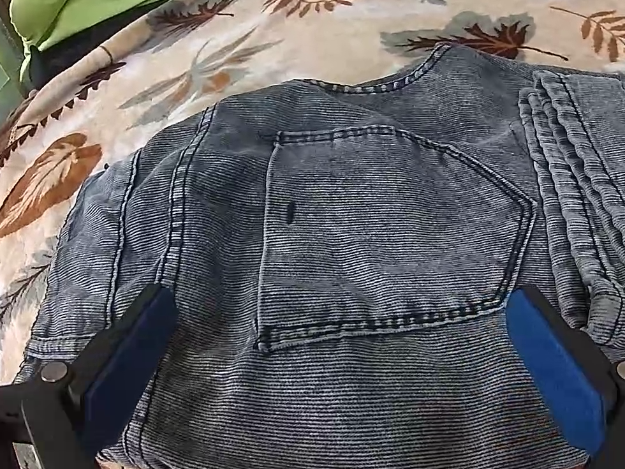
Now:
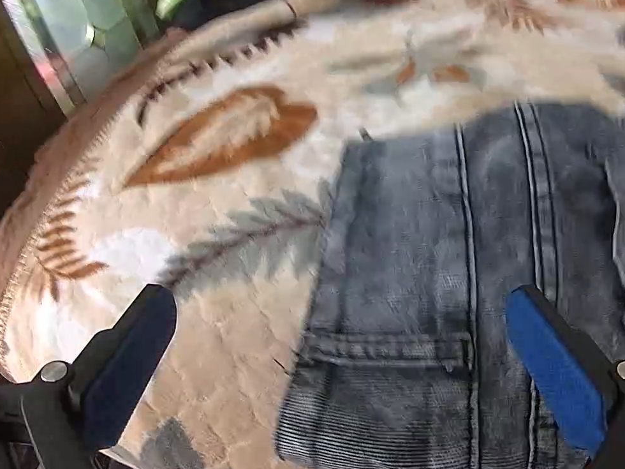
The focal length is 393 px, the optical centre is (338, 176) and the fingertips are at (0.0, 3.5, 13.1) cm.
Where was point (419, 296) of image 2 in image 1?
[77, 303]
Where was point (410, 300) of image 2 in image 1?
[73, 307]
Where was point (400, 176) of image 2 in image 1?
[91, 205]
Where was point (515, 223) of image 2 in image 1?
[152, 232]
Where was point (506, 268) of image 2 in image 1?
[144, 274]
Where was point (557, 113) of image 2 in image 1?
[244, 106]
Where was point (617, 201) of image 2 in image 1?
[271, 189]
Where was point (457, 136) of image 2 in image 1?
[134, 158]
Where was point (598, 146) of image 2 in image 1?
[289, 128]
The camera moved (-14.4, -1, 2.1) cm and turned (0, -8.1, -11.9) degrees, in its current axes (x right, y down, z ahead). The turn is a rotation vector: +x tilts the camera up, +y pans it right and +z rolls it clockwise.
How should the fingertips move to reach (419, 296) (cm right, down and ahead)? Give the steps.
Match in image 1: (77, 303)
Lens distortion: too large to triangulate
Depth ≈ 14.6 cm
Right of the camera ≈ 3.2 cm
Down from the camera ≈ 4.7 cm
From the fingertips = (right, down, depth) - fingertips = (3.2, 4.7, 14.6) - (0.0, 3.5, 13.1) = (3.2, 1.2, 1.5) cm
Between the fingers? maybe
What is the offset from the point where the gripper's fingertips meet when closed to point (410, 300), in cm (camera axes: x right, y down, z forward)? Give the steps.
Match in image 1: (73, 307)
Lens distortion: too large to triangulate
Depth ≈ 14.6 cm
Right of the camera ≈ 2.8 cm
Down from the camera ≈ 4.8 cm
From the fingertips = (right, down, depth) - fingertips = (2.8, 4.8, 14.6) - (0.0, 3.5, 13.1) = (2.8, 1.3, 1.5) cm
Between the fingers? maybe
